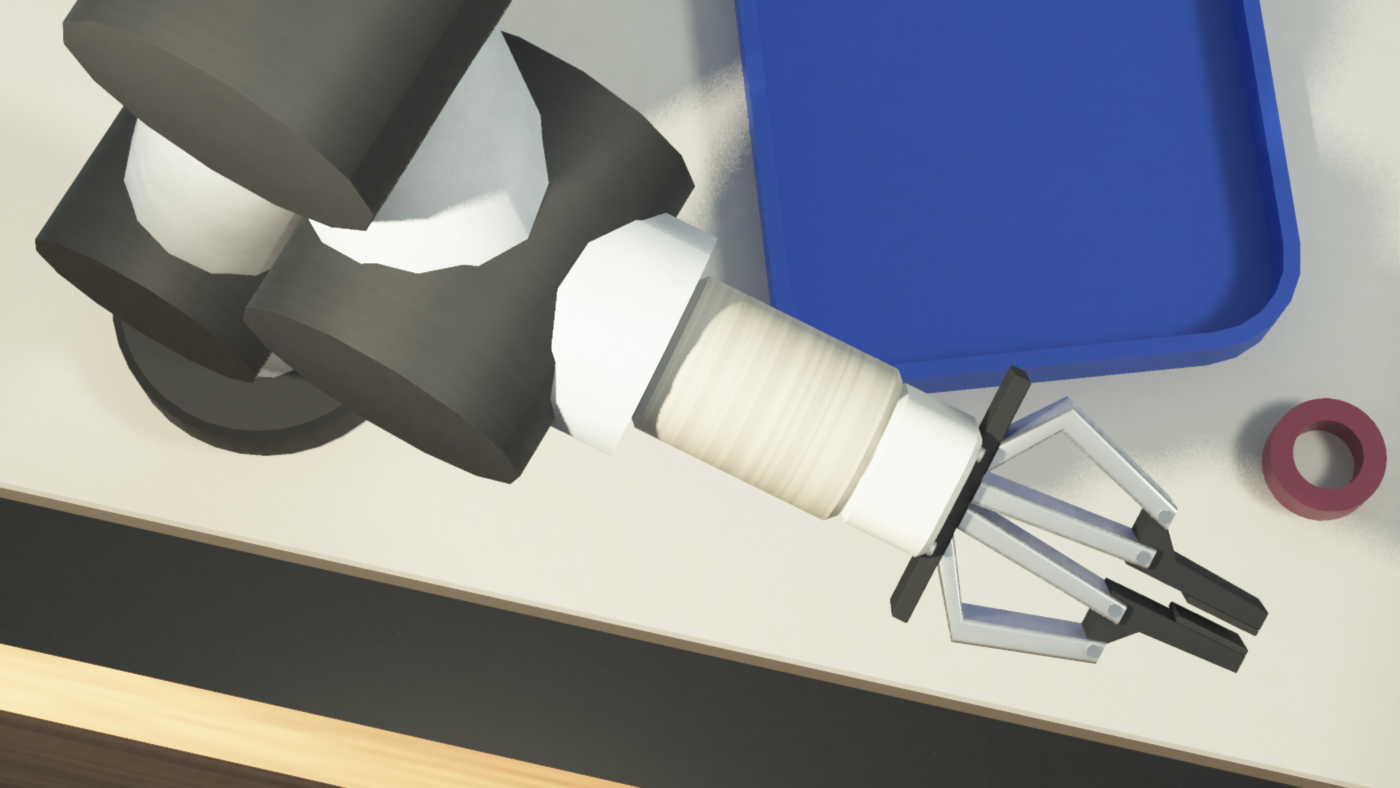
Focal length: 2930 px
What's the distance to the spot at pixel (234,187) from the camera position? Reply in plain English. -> Approximately 0.98 m.
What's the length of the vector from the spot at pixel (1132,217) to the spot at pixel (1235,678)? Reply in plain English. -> 0.22 m
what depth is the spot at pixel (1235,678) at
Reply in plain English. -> The depth is 1.31 m.
